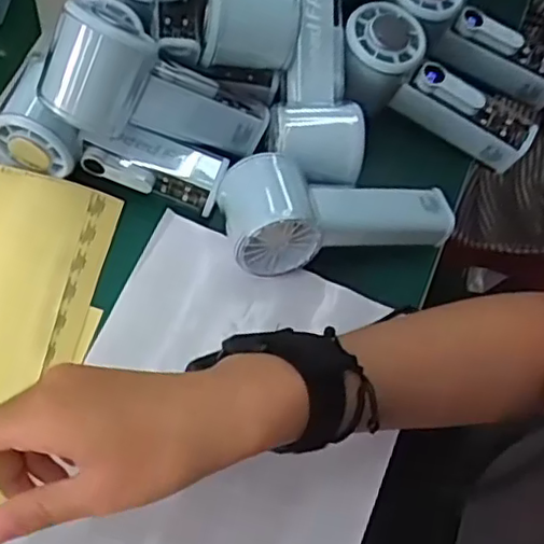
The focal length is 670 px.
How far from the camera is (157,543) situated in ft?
1.16

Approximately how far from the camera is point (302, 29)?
47.4cm

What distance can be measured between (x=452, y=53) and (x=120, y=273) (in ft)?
1.00

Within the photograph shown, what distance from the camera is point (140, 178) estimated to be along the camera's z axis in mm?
455

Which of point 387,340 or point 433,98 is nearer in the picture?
point 387,340

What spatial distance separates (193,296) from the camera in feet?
1.44

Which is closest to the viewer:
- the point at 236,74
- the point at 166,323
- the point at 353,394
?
the point at 353,394

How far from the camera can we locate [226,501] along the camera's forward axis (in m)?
0.37

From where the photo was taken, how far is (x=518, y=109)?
52.6cm

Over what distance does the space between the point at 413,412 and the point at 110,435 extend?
0.17 meters

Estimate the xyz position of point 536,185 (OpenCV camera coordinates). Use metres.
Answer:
(0.283, -0.089, 0.775)

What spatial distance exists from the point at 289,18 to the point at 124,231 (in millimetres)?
177

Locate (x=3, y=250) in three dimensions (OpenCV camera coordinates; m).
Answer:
(-0.175, -0.014, 0.424)

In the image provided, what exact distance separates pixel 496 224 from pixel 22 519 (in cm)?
68.3

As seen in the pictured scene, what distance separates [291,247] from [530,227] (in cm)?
47.2

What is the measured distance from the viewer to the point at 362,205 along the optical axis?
0.46 m

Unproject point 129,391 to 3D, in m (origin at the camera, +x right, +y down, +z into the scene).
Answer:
(-0.064, 0.054, 0.293)

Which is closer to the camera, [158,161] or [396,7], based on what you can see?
[158,161]

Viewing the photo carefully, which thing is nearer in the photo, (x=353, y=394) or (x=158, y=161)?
(x=353, y=394)

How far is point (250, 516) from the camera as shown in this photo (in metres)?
0.37

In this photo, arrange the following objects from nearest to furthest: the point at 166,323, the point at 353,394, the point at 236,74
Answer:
the point at 353,394 → the point at 166,323 → the point at 236,74

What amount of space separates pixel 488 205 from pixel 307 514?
0.54m

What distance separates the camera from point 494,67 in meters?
0.55
